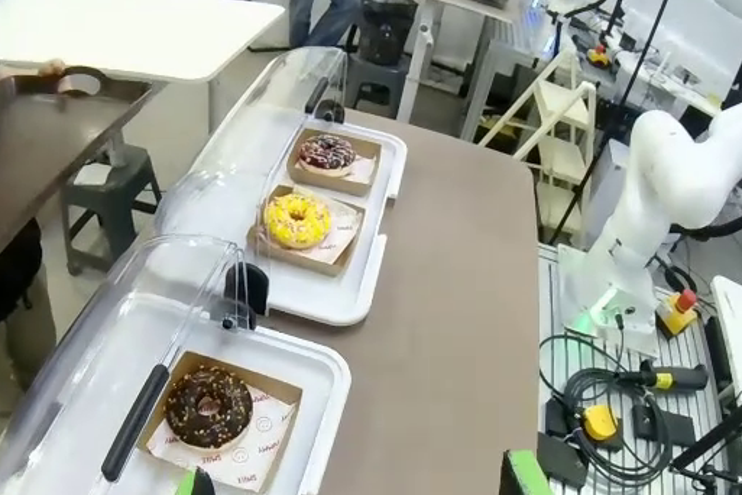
Test: the donut @ (209, 404) width greater than 6 cm? -> Yes
Need depth of the donut @ (209, 404) from the camera. -> 54.9 cm
